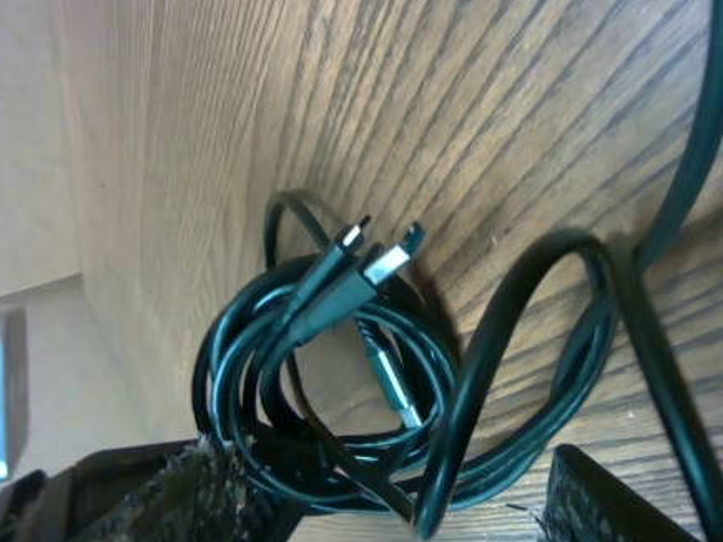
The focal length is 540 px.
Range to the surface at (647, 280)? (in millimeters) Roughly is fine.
About 114 millimetres
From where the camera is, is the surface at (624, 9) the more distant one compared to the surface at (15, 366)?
No
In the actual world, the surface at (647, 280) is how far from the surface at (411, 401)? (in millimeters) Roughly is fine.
About 88 millimetres
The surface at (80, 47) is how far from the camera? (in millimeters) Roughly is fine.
About 400 millimetres
